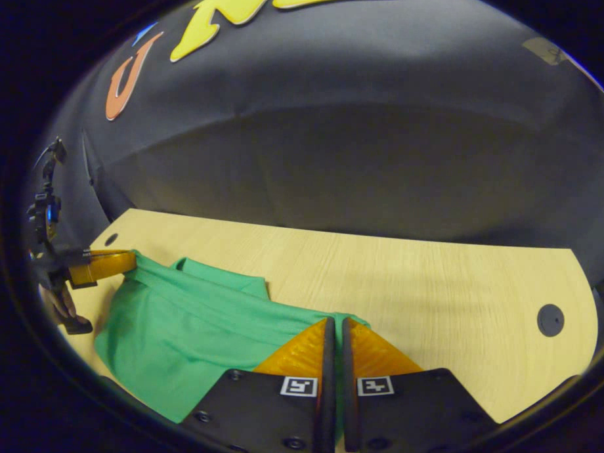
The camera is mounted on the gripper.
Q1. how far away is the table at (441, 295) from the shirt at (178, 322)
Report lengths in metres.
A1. about 0.288 m

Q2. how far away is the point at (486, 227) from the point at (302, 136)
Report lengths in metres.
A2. about 0.263 m

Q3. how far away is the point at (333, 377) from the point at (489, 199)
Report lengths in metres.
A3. about 0.253 m

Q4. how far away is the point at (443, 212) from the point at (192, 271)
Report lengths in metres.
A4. about 0.334 m

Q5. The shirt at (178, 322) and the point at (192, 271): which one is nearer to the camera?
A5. the shirt at (178, 322)

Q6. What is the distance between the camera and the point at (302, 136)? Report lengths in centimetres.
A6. about 20.8 cm

